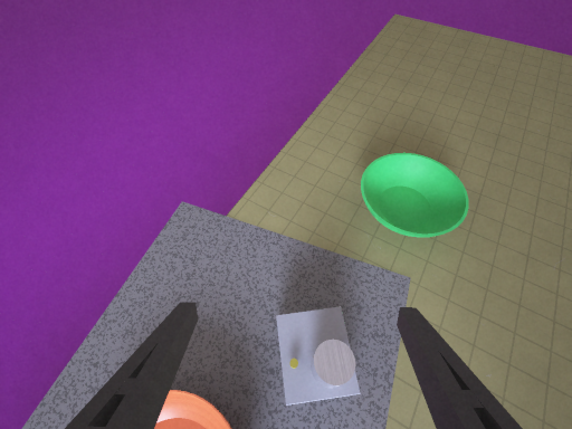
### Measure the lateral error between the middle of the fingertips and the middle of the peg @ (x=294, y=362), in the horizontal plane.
0.6 centimetres.

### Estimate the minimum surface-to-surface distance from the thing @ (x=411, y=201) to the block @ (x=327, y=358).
10.3 centimetres.

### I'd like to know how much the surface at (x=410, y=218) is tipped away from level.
0°.

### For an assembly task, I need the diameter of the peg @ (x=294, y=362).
0.7 centimetres.

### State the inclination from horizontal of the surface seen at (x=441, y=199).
45°.

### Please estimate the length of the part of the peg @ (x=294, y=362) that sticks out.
0.8 centimetres.

